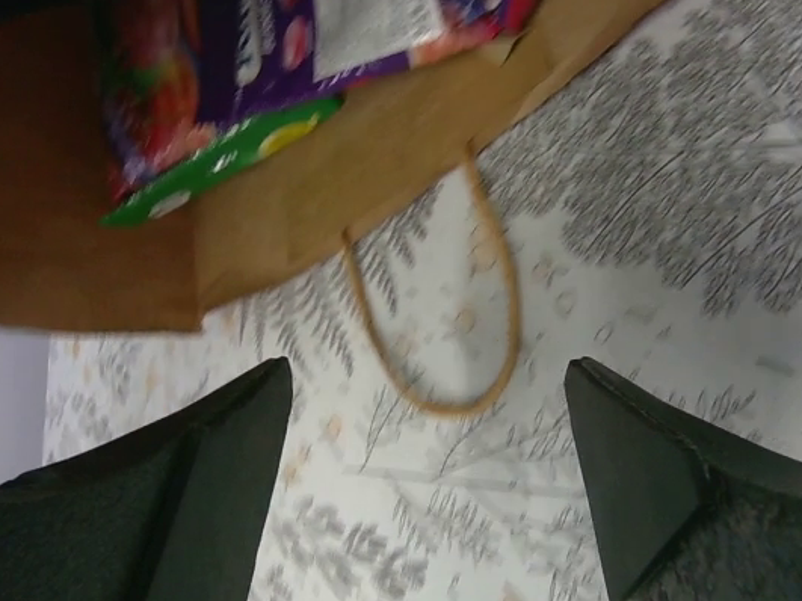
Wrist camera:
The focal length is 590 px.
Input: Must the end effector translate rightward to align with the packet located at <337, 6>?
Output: No
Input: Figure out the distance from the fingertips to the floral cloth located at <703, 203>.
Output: 86 millimetres from the fingertips.
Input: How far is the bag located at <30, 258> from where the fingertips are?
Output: 227 millimetres away.
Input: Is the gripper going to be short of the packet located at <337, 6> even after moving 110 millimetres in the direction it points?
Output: Yes
